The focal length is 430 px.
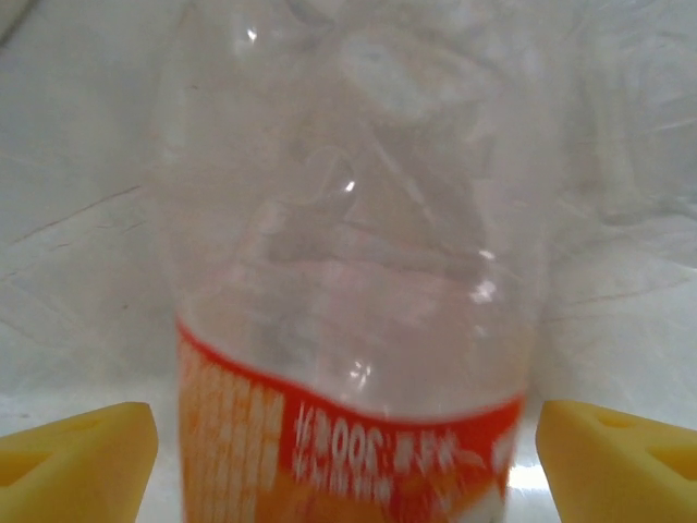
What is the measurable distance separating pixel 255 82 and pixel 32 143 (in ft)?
0.190

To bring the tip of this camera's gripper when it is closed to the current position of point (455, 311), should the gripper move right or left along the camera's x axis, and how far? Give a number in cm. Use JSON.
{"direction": "right", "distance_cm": 2.5}

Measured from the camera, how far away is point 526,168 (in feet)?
0.318

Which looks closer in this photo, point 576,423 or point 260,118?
point 576,423

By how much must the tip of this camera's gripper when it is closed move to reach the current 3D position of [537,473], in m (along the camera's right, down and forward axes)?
(0.048, 0.018, 0.014)

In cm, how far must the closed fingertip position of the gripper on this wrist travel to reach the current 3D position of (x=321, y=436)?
4.6

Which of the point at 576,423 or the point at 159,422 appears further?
the point at 159,422

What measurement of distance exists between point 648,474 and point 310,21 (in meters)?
0.105

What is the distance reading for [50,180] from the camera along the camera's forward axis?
0.105 metres

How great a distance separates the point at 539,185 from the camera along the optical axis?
0.097 metres

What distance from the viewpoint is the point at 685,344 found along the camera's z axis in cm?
10.0

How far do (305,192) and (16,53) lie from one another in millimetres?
77

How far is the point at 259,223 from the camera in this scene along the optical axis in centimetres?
9.9

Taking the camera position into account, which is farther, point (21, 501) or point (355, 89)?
point (355, 89)

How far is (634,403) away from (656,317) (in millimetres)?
22

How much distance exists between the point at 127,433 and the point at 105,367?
3.6 cm

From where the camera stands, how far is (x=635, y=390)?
0.102m

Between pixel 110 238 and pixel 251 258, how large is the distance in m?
0.038

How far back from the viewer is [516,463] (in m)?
0.107

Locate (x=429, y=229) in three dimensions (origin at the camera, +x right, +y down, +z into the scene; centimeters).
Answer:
(2.0, -0.8, 9.9)

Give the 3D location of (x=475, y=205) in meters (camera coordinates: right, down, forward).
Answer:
(0.031, -0.013, 0.099)

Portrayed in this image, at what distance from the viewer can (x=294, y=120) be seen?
0.325 ft

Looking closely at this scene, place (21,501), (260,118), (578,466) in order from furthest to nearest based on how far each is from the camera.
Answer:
(260,118) → (578,466) → (21,501)

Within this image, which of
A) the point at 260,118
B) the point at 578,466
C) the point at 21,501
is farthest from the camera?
the point at 260,118

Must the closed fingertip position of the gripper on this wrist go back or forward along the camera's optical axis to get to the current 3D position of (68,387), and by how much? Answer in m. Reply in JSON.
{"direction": "forward", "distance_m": 0.019}

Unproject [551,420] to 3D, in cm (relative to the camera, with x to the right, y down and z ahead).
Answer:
(4.3, 3.3, 8.8)

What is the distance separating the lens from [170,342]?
10.9 centimetres
